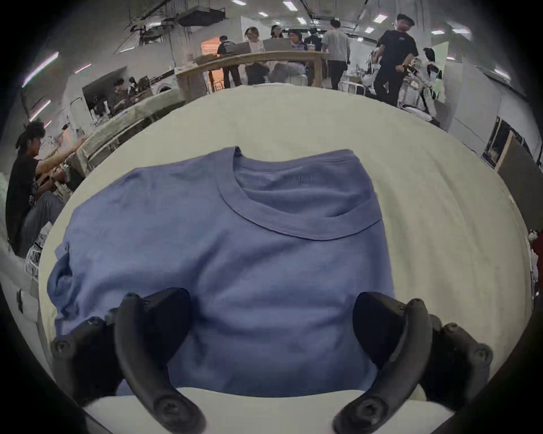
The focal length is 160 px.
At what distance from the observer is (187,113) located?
1.382ft

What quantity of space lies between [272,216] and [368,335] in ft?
0.320

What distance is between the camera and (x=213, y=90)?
185.8 centimetres

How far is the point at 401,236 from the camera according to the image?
0.110m

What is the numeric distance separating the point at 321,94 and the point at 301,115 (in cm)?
35.1

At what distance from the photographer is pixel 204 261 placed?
106mm

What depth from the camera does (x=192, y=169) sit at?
0.168 m

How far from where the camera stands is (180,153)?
220 mm

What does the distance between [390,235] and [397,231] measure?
1.0 cm

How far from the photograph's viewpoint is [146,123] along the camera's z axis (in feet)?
3.484

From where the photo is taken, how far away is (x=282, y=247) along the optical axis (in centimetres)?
10.4

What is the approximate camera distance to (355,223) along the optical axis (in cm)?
10.8

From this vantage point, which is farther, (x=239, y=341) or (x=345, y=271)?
(x=345, y=271)

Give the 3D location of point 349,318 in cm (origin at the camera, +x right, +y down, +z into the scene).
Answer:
(4.7, 6.1, 7.8)

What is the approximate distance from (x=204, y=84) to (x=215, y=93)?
6.001 feet

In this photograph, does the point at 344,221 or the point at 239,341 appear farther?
the point at 344,221

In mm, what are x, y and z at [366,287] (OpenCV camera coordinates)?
(61, 46, 87)

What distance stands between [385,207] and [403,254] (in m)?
0.050

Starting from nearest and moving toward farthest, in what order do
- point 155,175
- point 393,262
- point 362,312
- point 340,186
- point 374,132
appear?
point 362,312 < point 393,262 < point 340,186 < point 155,175 < point 374,132

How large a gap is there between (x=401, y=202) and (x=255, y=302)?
167 millimetres

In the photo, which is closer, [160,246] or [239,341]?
[239,341]

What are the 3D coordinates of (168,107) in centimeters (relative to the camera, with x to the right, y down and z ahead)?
(-100.8, -107.5, 112.0)

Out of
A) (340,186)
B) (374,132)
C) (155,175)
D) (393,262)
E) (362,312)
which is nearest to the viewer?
(362,312)
